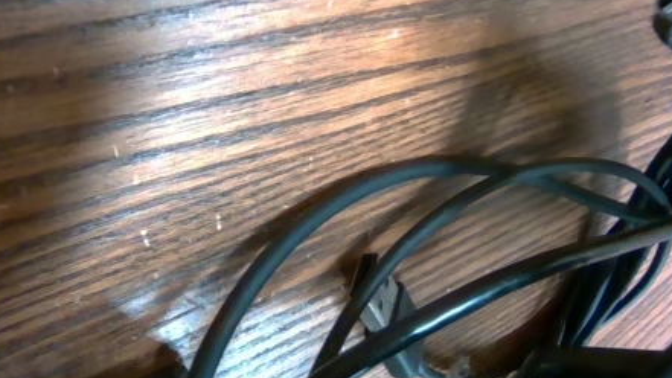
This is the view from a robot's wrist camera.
Operator: How far does the camera sit from pixel (x=332, y=259)?
1: 24 millimetres 2: 11 millimetres 3: 105 millimetres 4: 50 millimetres
Robot: 3
Operator: Tell me the distance from the viewpoint to pixel (x=55, y=70).
1: 32 millimetres 2: 67 millimetres
Robot: 2
Operator: In terms of distance from the camera, does pixel (x=555, y=162) exceed pixel (x=195, y=269)?
1: Yes 2: No
Robot: 1
Operator: Is distance camera to pixel (x=57, y=147) smaller than 40 millimetres?
1: No 2: Yes
Robot: 1
Operator: For this image, determine the depth of pixel (x=93, y=84).
1: 70 millimetres 2: 112 millimetres
Robot: 1
Operator: Depth estimate for pixel (x=576, y=22), please.
1: 126 millimetres 2: 62 millimetres
Robot: 1
